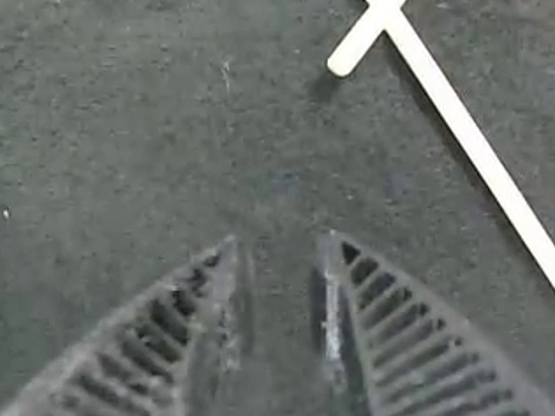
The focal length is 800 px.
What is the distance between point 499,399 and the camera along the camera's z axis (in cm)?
9.7

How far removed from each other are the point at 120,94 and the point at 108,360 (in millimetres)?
97

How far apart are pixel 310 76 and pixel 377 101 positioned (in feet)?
0.060

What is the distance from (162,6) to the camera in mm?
192

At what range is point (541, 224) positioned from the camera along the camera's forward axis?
0.679 feet

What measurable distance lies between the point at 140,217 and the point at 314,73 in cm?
5.6

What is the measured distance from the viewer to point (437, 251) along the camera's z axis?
20.2cm

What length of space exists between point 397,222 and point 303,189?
0.025m

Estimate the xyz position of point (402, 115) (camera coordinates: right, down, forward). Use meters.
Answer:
(0.032, -0.024, 0.202)

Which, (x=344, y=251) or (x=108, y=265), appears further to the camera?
(x=108, y=265)

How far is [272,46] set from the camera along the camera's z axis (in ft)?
0.646

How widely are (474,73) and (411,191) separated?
0.119 ft

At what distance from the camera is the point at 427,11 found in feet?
0.676

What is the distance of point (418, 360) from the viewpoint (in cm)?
10.4

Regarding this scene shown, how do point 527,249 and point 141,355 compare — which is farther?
point 527,249

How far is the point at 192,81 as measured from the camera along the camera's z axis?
0.633 ft

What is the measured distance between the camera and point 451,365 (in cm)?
10.2

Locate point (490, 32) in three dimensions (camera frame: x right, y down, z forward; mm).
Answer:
(57, -47, 208)

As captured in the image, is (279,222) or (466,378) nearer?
(466,378)

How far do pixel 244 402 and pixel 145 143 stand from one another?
0.065 meters

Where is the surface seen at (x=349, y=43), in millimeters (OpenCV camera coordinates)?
(18, -41, 196)
